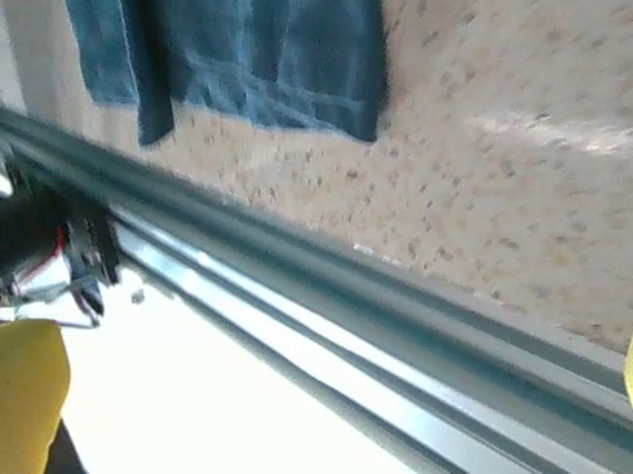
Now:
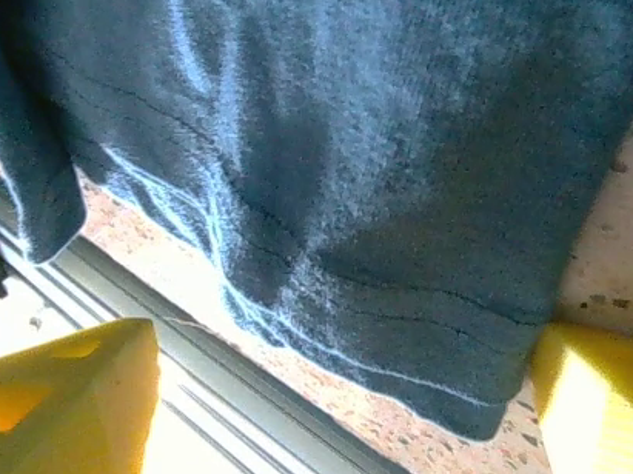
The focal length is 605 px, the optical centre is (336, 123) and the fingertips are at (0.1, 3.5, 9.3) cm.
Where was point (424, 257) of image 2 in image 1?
[326, 17]
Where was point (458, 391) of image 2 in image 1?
[347, 98]
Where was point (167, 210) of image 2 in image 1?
[217, 93]
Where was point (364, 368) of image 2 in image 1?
[311, 95]
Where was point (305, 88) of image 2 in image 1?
out of view
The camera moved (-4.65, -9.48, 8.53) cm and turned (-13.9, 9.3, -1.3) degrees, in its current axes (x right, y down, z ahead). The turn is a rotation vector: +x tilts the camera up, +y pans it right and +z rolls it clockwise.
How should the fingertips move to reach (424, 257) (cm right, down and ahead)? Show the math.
In image 1: (326, 17)
Lens distortion: small
Corrected for the turn = (326, 17) rotated by (13.9, -9.3, 1.3) degrees = (226, -149)
Shift in y = -149 - 257 = -406 px
Pixels from centre = -149 - 123 = -272 px
Depth = (focal length * move down - pixels from centre * move ahead) / shift = (605 * (-9.48) - (-272) * 8.53) / (-406) = (-5735.4 - (-2320.16)) / (-406) = -3415.24 / (-406) = 8.4 cm
Right of the camera = (x - centre x) * depth / focal length = (424 - 336) * 8.4 / 605 = 1.2 cm
Down from the camera = (y - centre y) * depth / focal length = (257 - 123) * 8.4 / 605 = 1.9 cm
From the fingertips = (right, down, depth) - fingertips = (1.2, 1.9, 8.4) - (0.1, 3.5, 9.3) = (1.1, -1.6, -0.9) cm
Between the fingers? maybe
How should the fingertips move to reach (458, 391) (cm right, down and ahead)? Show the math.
In image 1: (347, 98)
Lens distortion: small
Corrected for the turn = (347, 98) rotated by (13.9, -9.3, 1.3) degrees = (248, -56)
Shift in y = -56 - 391 = -447 px
Pixels from centre = -56 - 123 = -179 px
Depth = (focal length * move down - pixels from centre * move ahead) / shift = (605 * (-9.48) - (-179) * 8.53) / (-447) = (-5735.4 - (-1526.87)) / (-447) = -4208.53 / (-447) = 9.4 cm
Right of the camera = (x - centre x) * depth / focal length = (458 - 336) * 9.4 / 605 = 1.9 cm
Down from the camera = (y - centre y) * depth / focal length = (391 - 123) * 9.4 / 605 = 4.2 cm
From the fingertips = (right, down, depth) - fingertips = (1.9, 4.2, 9.4) - (0.1, 3.5, 9.3) = (1.8, 0.7, 0.1) cm
Between the fingers? yes
